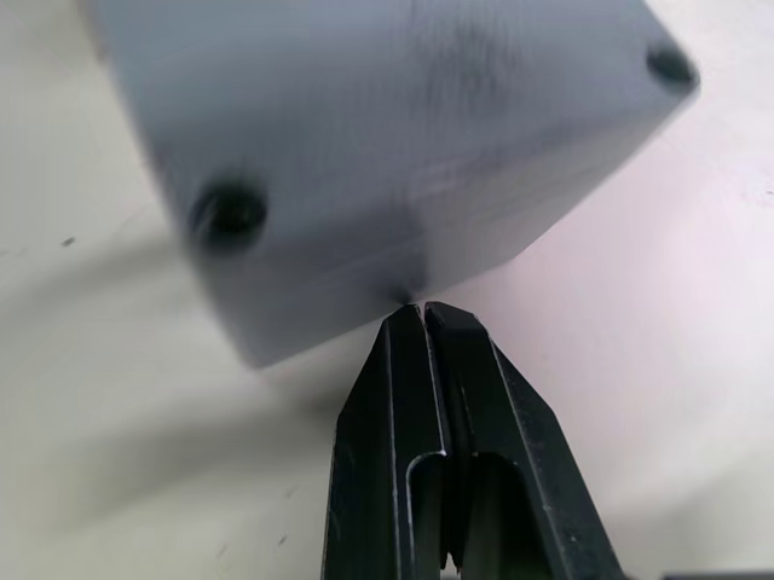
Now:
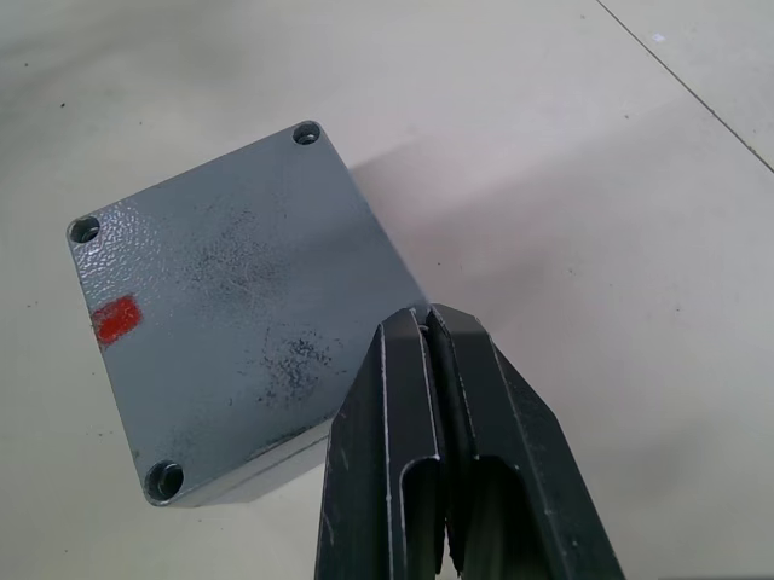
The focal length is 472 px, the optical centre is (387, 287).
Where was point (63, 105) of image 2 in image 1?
out of view
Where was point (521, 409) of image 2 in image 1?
on the gripper
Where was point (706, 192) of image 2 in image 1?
out of view
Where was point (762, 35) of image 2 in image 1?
out of view
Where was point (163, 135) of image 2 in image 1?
out of view
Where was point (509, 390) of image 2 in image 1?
on the gripper
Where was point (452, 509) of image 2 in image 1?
on the gripper
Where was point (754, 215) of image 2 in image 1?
out of view
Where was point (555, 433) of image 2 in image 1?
on the gripper
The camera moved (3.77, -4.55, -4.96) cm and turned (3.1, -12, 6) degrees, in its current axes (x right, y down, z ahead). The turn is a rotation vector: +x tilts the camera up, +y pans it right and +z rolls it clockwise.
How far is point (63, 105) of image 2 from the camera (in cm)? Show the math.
In image 1: out of view, so can't triangulate
Estimated depth ≈ 21.5 cm
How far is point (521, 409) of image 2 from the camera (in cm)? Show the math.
In image 1: it moves with the camera, so can't triangulate
Estimated depth ≈ 6.6 cm
